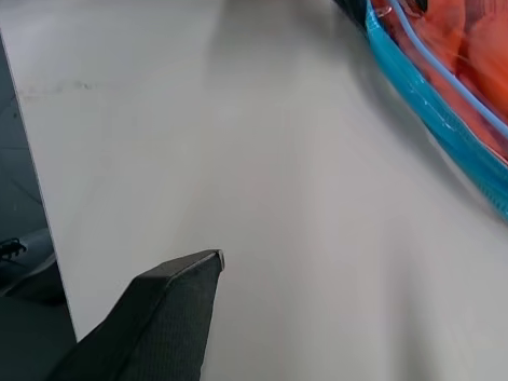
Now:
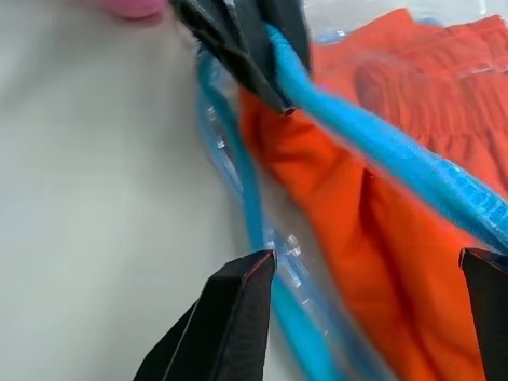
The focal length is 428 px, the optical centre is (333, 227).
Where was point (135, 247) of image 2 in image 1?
[325, 126]
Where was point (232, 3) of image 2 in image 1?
out of view
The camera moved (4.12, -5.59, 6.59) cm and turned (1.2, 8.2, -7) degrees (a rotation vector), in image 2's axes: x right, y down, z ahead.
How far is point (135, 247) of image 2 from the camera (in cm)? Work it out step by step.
Same point in image 1: (325, 126)
Lens distortion: small
Without the rotation = (325, 126) rotated by (-1.2, -8.2, 7) degrees = (275, 130)
Shift in x = 275 - 135 = 140 px
Pixels from centre = 275 - 333 = -58 px
Depth = (focal length * move right - pixels from centre * move ahead) / shift = (428 * 4.12 - (-58) * 6.59) / 140 = (1763.36 - (-382.22)) / 140 = 2145.58 / 140 = 15.3 cm
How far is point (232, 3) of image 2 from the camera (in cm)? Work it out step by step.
Same point in image 1: out of view, so can't triangulate
Estimated depth ≈ 10.2 cm
